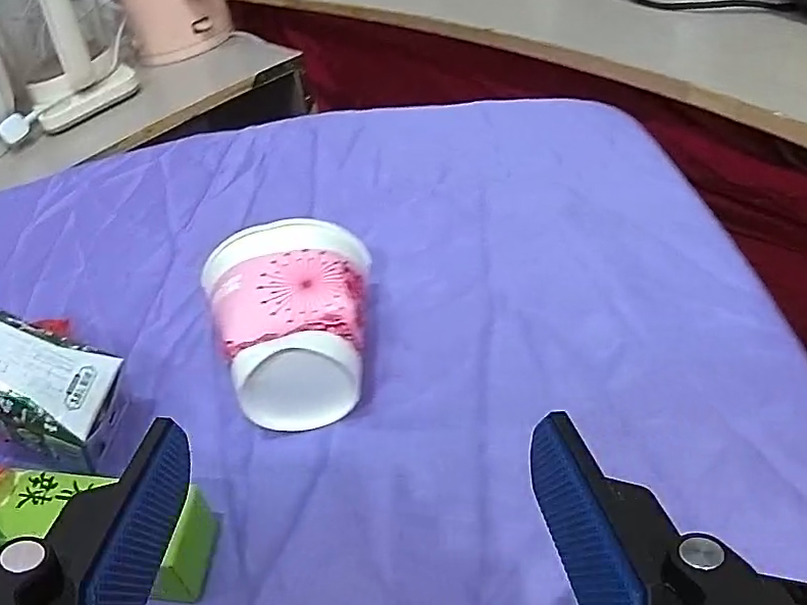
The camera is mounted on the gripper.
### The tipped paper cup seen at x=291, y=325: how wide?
65 mm

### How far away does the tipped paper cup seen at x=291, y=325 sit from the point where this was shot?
258 mm

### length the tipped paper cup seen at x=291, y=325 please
97 mm

